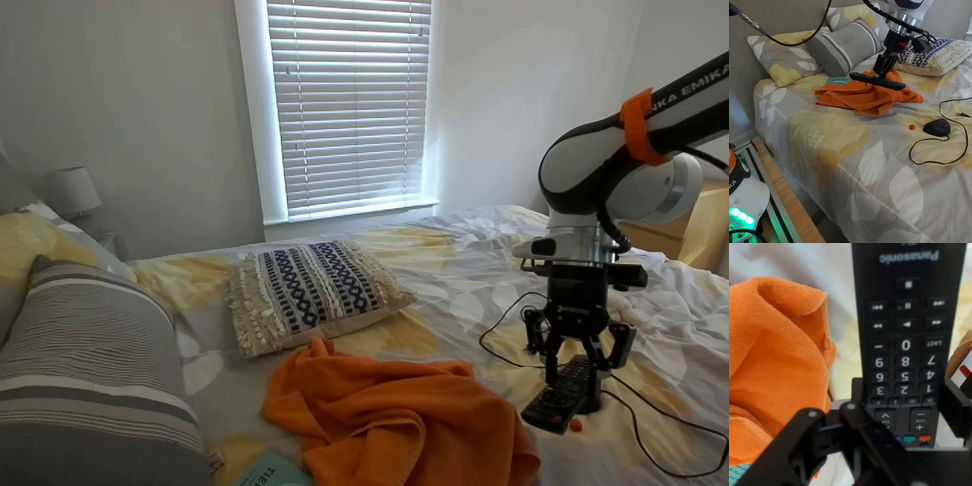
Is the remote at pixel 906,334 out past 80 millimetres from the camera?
Yep
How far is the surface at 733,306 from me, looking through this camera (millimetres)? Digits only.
225
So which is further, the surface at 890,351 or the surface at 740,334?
surface at 740,334
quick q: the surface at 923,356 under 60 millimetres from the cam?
Nope
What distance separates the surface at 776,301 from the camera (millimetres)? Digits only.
256
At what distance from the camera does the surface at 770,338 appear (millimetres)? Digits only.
281
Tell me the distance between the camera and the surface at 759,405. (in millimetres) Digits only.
347
